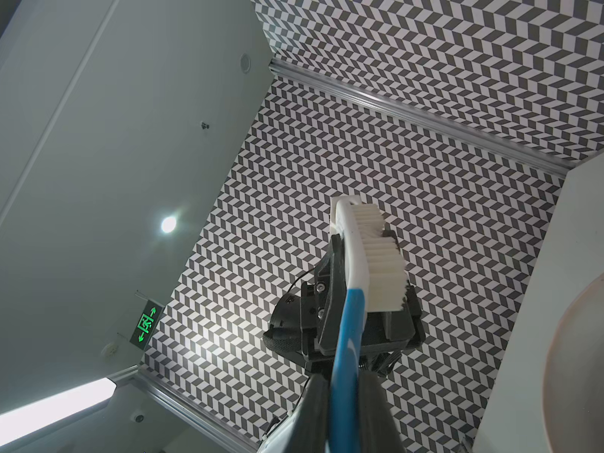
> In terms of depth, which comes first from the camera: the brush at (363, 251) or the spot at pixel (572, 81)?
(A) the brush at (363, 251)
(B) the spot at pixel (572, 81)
A
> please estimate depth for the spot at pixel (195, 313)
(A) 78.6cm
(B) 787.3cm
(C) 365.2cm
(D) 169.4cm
A
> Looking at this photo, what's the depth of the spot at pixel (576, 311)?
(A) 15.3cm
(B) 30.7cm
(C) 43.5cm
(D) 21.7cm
D
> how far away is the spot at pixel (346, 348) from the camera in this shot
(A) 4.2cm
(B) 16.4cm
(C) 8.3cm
C
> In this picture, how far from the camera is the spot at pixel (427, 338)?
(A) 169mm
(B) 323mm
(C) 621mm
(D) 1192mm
C
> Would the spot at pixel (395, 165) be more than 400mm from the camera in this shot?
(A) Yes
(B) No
A
